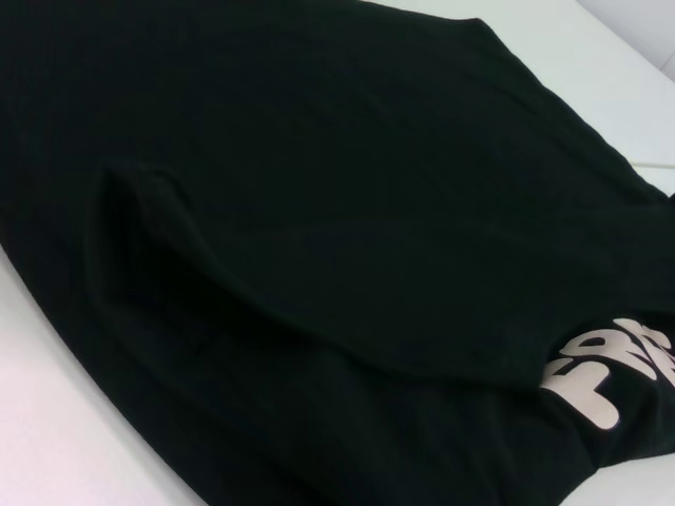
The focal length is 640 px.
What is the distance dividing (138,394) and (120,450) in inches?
0.71

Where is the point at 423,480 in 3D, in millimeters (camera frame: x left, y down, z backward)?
(-31, 75, -217)

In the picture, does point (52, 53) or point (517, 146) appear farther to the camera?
point (517, 146)

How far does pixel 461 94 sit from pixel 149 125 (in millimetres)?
284

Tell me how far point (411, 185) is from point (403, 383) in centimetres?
16.3

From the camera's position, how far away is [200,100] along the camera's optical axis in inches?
13.74

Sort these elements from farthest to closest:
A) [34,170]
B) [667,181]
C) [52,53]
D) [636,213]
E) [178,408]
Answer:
[667,181] > [636,213] > [52,53] > [34,170] > [178,408]

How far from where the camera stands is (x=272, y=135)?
1.163ft

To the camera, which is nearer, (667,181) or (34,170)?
(34,170)

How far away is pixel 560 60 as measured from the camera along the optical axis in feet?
2.345

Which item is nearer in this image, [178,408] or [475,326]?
[178,408]

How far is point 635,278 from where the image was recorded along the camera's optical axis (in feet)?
1.295

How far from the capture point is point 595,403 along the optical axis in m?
0.269

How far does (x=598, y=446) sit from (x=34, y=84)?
29.1cm

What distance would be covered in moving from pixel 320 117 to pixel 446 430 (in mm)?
220

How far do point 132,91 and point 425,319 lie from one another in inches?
7.33

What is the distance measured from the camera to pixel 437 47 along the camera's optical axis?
1.847 ft

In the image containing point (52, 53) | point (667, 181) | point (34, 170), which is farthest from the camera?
point (667, 181)

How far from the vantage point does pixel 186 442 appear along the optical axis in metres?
0.204

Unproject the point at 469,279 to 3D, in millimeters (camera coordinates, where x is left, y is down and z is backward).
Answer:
(-69, 11, -318)

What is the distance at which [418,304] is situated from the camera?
288 mm

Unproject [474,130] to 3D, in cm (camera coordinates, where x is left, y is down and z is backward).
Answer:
(-10.6, -9.3, -47.4)

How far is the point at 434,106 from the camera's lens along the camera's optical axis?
18.66 inches
